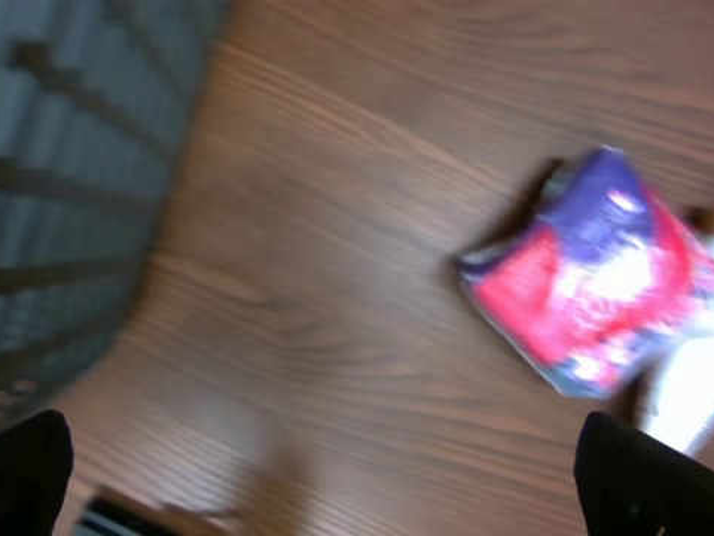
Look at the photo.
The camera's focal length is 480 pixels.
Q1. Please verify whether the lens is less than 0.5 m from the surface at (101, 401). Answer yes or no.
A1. yes

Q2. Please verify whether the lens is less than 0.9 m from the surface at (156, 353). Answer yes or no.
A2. yes

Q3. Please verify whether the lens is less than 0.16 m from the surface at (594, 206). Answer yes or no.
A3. no

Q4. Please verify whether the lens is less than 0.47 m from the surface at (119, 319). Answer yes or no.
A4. yes

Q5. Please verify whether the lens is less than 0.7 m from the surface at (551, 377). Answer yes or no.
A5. yes

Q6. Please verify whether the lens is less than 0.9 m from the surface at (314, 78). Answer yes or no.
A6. yes

